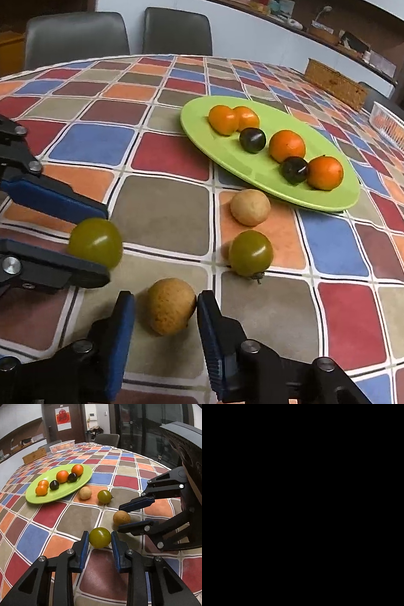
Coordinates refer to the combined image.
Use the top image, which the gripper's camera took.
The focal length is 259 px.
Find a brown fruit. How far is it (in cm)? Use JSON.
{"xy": [171, 306], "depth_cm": 11.0}
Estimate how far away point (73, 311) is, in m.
0.124
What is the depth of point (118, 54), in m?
0.760
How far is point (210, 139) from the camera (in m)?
0.233
